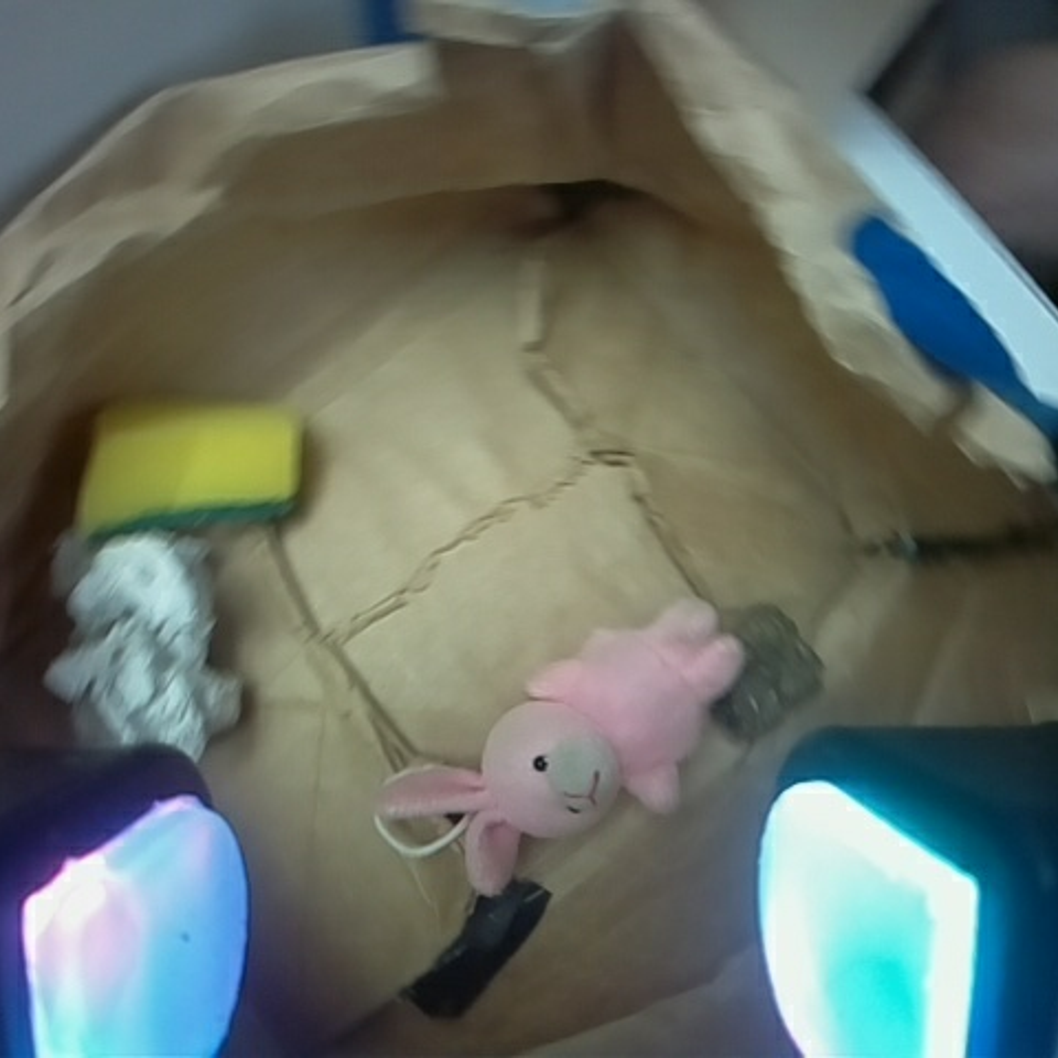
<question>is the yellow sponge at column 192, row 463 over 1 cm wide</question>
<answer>Yes.</answer>
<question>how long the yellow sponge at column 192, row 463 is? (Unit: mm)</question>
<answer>Best guess, 58 mm.</answer>
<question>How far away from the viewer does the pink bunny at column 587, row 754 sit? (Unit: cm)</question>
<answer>Looks like 18.3 cm.</answer>
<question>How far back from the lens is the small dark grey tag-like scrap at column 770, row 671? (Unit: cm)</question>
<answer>I'd estimate 19.9 cm.</answer>
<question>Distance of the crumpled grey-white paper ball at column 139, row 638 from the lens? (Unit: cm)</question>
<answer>Roughly 17.7 cm from the viewpoint.</answer>
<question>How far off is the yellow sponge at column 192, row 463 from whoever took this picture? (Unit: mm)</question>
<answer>Around 192 mm.</answer>
